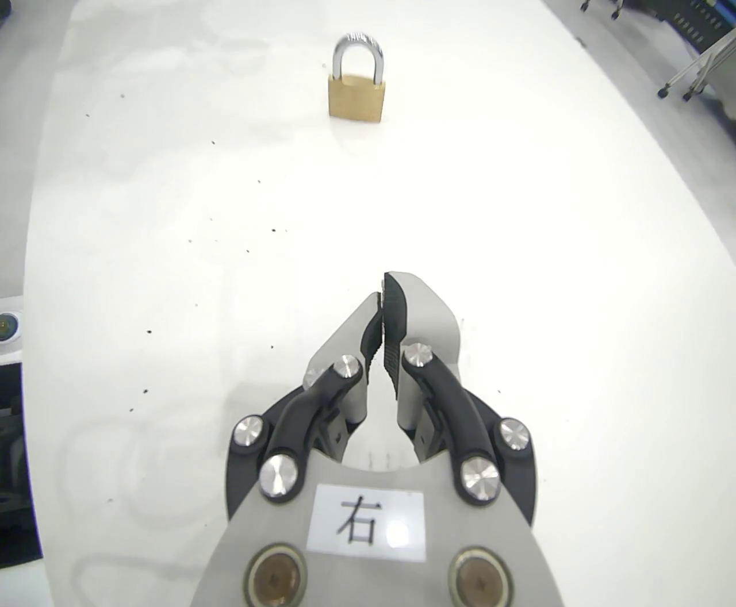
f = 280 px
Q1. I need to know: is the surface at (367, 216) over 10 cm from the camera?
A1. Yes.

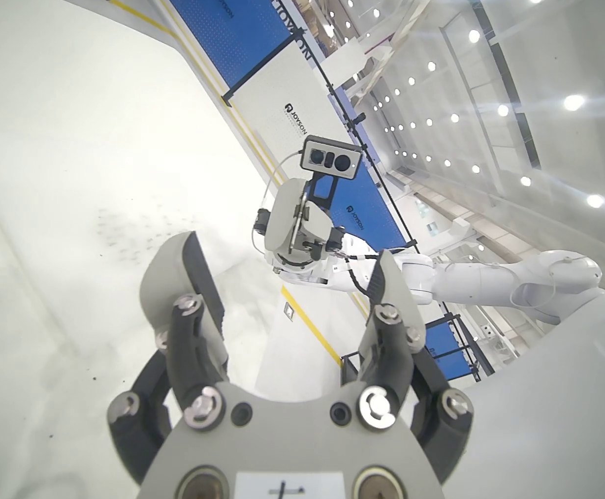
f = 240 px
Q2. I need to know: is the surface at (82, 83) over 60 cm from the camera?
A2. No.

